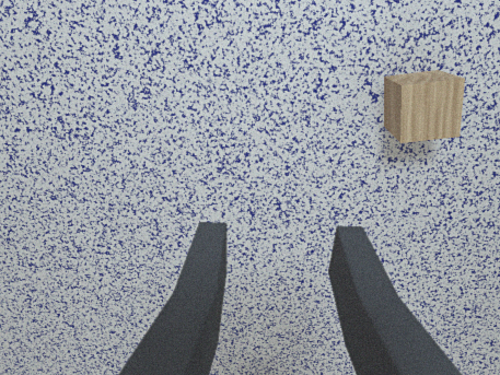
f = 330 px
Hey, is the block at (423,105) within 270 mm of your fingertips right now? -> yes
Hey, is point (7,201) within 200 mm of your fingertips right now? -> no
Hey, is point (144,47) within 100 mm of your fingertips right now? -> no
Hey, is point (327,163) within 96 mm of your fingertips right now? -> no
